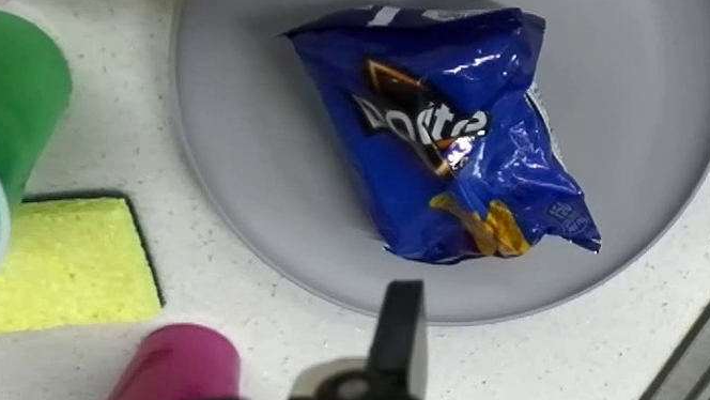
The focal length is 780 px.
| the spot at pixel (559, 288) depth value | 42.2 centimeters |
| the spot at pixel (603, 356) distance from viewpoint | 46.3 centimeters |
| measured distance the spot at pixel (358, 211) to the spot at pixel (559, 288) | 11.9 centimeters |
